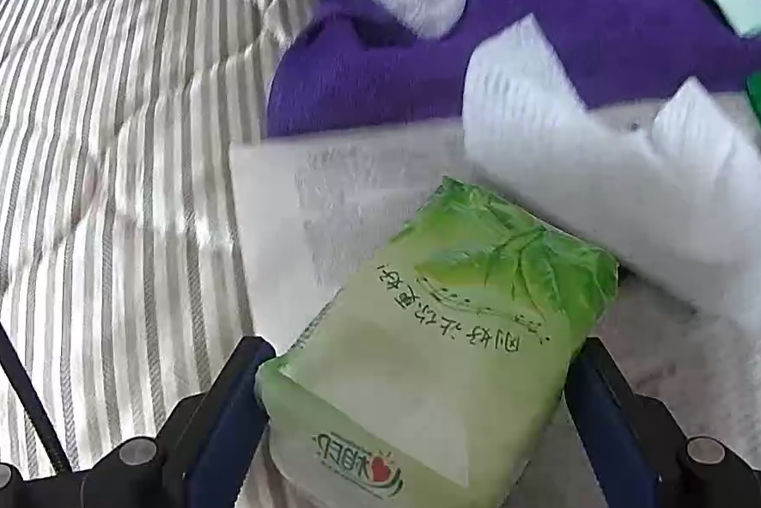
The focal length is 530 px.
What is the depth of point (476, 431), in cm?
8.8
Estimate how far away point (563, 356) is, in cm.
10.2
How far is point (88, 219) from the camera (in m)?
0.166
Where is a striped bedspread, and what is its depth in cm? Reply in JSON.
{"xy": [26, 164], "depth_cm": 17.6}
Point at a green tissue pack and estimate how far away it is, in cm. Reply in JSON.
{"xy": [442, 370], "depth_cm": 9.4}
